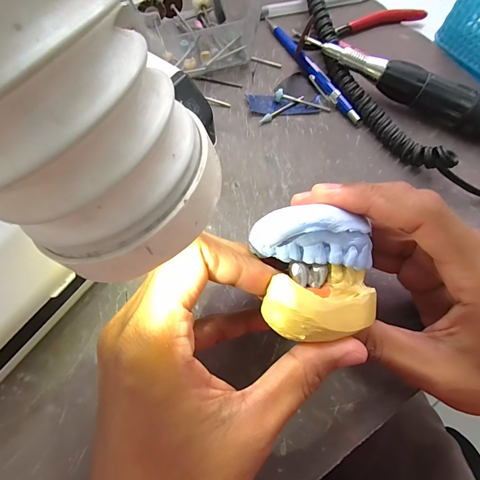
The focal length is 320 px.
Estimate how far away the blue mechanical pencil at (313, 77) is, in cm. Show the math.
Edges: (269, 19), (357, 125)
Physical span across the line of sight ≈ 11.9 cm
Span in pixels = sqrt((357 - 269)^2 + (125 - 19)^2) = 138 px
Depth = focal length * physical span / span in pixels = 320 * 11.9 / 138 = 27.6 cm
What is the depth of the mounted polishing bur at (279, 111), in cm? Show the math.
Edges: (259, 123), (292, 102)
Physical span across the line of sight ≈ 3.2 cm
Span in pixels = sqrt((292 - 259)^2 + (123 - 102)^2) = 39 px
Depth = focal length * physical span / span in pixels = 320 * 3.2 / 39 = 26.3 cm
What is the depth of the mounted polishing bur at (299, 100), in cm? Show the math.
Edges: (274, 97), (330, 108)
Physical span across the line of sight ≈ 4.6 cm
Span in pixels = sqrt((330 - 274)^2 + (108 - 97)^2) = 57 px
Depth = focal length * physical span / span in pixels = 320 * 4.6 / 57 = 25.8 cm
